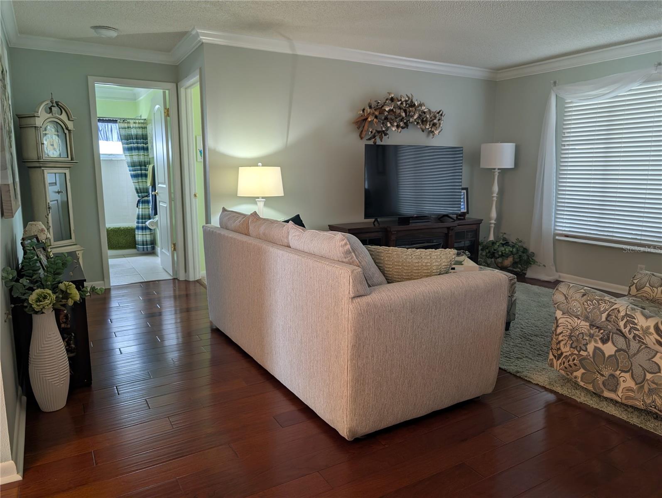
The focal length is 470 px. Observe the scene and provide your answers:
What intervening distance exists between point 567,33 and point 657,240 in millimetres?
2091

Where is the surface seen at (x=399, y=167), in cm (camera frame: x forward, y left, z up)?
(495, -72, 87)

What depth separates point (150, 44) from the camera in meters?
4.47

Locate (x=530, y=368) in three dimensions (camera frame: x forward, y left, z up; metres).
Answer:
(2.89, -1.23, -0.74)

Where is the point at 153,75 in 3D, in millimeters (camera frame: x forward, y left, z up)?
(4840, 1832, 1789)

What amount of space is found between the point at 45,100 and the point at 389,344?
13.3 feet

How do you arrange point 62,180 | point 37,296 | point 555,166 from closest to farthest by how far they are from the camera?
point 37,296
point 62,180
point 555,166

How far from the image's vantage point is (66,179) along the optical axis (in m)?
4.38

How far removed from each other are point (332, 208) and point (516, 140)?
252 centimetres

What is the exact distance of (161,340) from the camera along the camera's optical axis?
3.37 metres

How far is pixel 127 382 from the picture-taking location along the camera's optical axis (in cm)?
272

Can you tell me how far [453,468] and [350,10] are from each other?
10.4 feet

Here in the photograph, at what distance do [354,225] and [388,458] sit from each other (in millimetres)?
3098

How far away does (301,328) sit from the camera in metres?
2.31

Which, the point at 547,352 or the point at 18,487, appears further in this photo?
the point at 547,352

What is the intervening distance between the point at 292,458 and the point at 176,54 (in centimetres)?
420

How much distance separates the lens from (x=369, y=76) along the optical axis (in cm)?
497

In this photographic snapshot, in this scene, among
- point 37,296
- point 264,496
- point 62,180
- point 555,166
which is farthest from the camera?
point 555,166

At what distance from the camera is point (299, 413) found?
93.8 inches

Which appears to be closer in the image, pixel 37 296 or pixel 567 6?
pixel 37 296

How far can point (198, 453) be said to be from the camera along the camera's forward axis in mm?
2035

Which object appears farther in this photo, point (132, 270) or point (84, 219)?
point (132, 270)

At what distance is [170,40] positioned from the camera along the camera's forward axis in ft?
14.2
